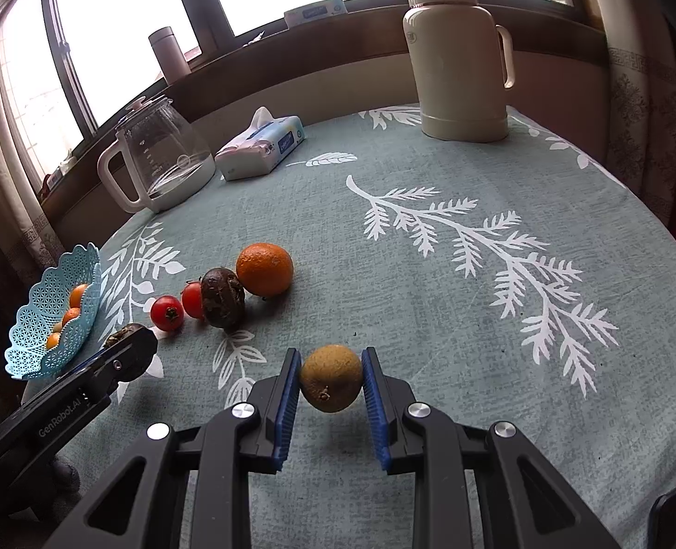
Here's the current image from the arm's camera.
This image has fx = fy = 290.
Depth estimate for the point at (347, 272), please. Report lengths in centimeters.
approximately 19.4 cm

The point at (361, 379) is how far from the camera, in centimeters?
approximately 11.0 cm

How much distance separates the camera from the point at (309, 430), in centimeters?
approximately 12.3 cm

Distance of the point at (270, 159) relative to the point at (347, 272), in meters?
approximately 0.258 m

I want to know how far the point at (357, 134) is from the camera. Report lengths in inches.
approximately 15.6 in

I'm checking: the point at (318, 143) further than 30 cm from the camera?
yes

